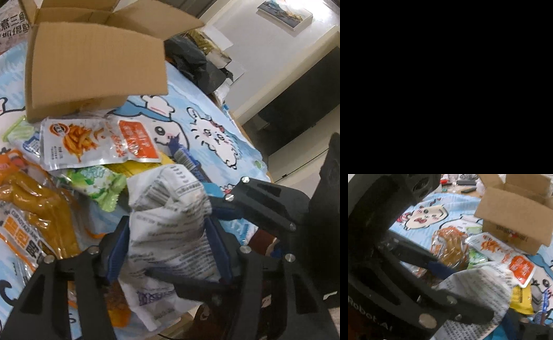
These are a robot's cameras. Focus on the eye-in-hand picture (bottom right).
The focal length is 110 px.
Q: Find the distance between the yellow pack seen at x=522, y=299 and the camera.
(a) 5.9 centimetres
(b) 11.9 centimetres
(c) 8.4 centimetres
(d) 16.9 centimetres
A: (b) 11.9 centimetres
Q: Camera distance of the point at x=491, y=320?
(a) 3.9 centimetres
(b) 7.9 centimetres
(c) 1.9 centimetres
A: (b) 7.9 centimetres
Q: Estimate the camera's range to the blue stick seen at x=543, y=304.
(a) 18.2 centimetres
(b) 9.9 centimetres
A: (b) 9.9 centimetres
